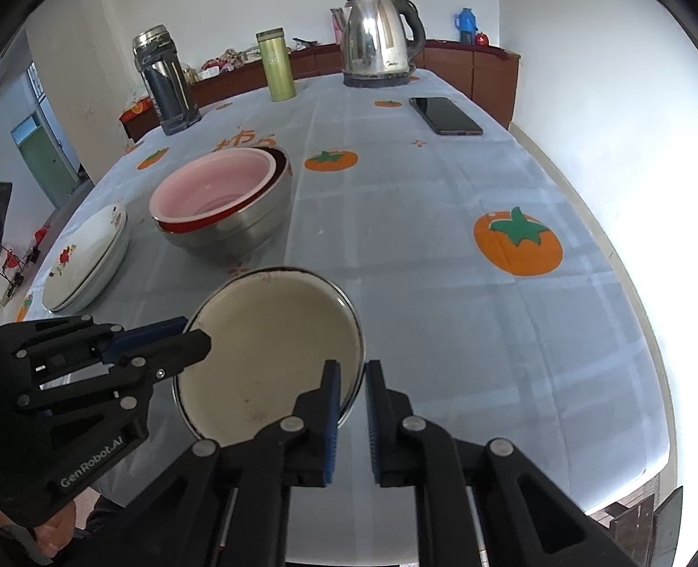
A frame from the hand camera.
Question: Can you tell if the surface at [446, 192] is closer to the camera than the surface at [524, 355]? Yes or no?
Answer: No

Question: the surface at [480, 398] or the surface at [360, 352] nearer to camera
Answer: The surface at [360, 352] is in front.

Question: I'm wondering how far the surface at [446, 192] is from the surface at [524, 355]. Answer in cm.
Answer: Roughly 17.4 cm in a straight line.

Question: How far is the surface at [256, 347] from me, looking through this camera (cm)?
Answer: Its depth is about 16.3 cm.

